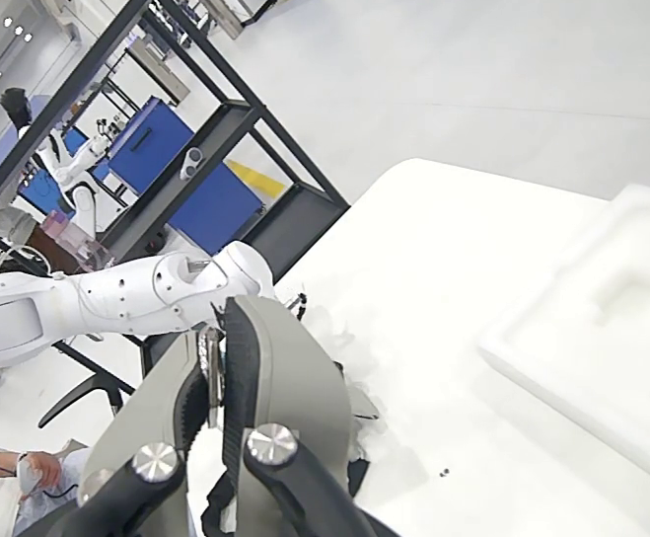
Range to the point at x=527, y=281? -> 536 millimeters
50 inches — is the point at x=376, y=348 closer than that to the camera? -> yes
